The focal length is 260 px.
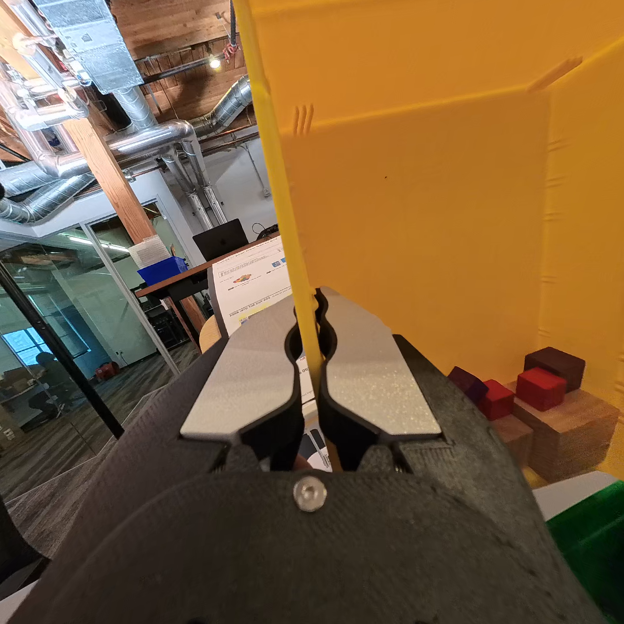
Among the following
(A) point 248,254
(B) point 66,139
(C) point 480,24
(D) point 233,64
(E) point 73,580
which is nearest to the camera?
(E) point 73,580

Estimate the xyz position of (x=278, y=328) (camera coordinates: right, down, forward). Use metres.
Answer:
(-0.013, 0.006, 0.098)

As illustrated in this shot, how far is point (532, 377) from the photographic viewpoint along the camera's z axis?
0.532 feet

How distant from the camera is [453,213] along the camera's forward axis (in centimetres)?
16.2

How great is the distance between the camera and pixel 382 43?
0.364 ft

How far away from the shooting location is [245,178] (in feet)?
14.179

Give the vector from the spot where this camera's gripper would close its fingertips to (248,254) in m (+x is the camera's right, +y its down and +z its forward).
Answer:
(-0.150, -0.125, 0.469)

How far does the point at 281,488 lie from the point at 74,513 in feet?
9.362

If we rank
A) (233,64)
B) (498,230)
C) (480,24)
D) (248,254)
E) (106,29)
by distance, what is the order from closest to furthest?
(480,24), (498,230), (248,254), (106,29), (233,64)

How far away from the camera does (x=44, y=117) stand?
186.4 centimetres

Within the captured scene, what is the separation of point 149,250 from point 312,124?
1601mm

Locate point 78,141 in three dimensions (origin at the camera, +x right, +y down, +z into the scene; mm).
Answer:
(-1906, -1387, 2134)

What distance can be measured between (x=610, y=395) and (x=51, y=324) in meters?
6.088

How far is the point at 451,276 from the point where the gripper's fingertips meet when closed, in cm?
9.7

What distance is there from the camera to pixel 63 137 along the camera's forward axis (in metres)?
2.422

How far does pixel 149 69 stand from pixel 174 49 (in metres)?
0.848

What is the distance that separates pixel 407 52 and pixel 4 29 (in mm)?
2833

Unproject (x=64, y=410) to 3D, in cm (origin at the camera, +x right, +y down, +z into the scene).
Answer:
(-407.8, 162.8, 432.0)

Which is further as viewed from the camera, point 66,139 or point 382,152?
point 66,139

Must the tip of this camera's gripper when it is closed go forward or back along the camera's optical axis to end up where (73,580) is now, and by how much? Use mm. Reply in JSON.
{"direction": "back", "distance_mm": 101}

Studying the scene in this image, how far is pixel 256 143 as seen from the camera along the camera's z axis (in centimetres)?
429.3

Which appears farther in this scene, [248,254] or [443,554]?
[248,254]

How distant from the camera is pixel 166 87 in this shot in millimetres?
3256

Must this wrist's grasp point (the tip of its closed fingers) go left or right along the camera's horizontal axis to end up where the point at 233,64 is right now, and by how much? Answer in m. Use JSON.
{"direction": "left", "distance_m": 1.014}

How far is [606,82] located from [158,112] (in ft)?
13.620

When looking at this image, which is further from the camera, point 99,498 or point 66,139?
point 66,139

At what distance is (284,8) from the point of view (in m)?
0.093
